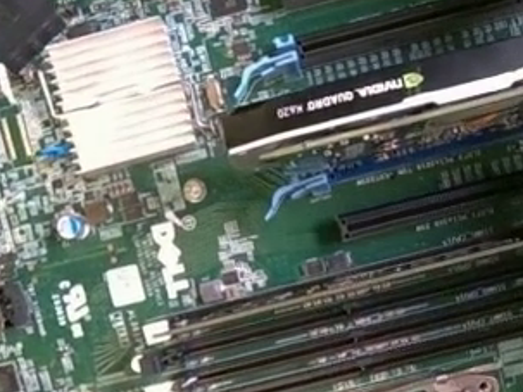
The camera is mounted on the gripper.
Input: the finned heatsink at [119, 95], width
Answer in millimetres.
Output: Approximately 43 mm.
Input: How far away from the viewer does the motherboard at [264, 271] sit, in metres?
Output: It's about 0.243 m away.
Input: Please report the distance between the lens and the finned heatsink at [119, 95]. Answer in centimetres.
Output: 23.0 cm or so.
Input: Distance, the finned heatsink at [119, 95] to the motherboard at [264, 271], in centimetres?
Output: About 7.8 cm, straight-line.
